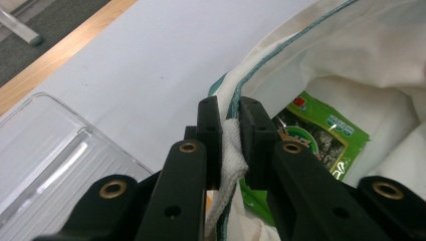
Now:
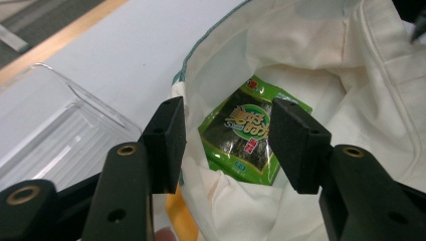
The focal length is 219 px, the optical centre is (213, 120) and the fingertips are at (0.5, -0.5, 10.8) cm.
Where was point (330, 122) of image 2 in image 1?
[391, 154]
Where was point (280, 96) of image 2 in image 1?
[332, 120]
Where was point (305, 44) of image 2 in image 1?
[378, 55]
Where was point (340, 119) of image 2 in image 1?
[405, 153]
